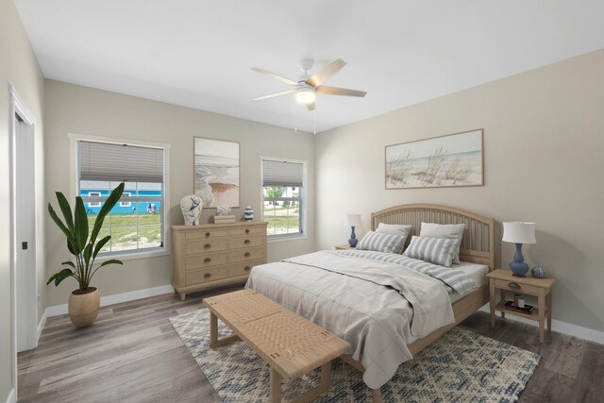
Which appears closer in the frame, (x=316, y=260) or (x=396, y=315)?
(x=396, y=315)

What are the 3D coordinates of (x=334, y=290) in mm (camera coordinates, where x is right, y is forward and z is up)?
(269, 2273, -732)

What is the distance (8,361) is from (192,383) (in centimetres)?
118

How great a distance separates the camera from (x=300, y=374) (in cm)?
149

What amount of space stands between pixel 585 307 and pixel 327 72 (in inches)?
132

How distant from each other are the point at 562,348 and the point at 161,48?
15.0ft

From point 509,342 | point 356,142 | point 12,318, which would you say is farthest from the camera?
point 356,142

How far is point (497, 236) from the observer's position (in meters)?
3.25

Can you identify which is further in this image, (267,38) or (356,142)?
(356,142)

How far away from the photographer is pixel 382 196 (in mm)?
4465

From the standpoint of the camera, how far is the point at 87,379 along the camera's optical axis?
2105 millimetres

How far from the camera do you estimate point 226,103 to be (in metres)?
3.96

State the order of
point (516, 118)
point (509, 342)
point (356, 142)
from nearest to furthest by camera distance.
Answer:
1. point (509, 342)
2. point (516, 118)
3. point (356, 142)

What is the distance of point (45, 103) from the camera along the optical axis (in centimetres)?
316

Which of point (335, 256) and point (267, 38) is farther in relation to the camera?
point (335, 256)

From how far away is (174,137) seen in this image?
4016 mm

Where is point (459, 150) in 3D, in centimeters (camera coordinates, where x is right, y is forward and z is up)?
(204, 357, 66)

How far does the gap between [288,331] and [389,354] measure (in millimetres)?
687

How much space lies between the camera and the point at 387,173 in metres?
4.38

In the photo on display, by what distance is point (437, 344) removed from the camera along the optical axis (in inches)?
100

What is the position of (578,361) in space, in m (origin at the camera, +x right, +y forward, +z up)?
(2.31, 2.31, -1.33)

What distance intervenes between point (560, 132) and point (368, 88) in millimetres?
2038

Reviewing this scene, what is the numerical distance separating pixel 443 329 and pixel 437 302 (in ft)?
1.11
